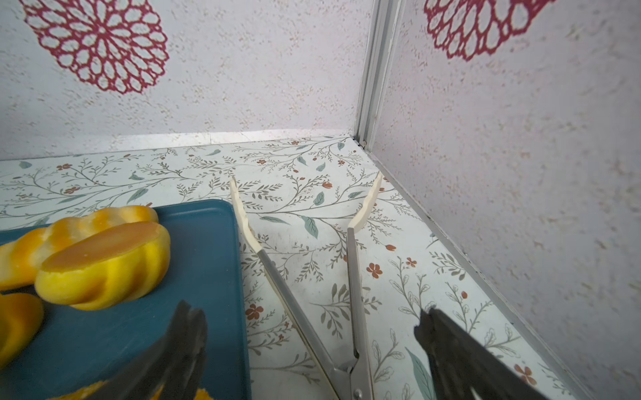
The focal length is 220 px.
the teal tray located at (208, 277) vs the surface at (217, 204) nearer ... teal tray located at (208, 277)
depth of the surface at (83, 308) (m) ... 0.156
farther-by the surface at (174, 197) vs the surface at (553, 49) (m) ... 0.098
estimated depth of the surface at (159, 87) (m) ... 0.401
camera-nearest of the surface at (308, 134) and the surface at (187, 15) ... surface at (187, 15)
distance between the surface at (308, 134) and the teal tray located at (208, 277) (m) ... 0.384
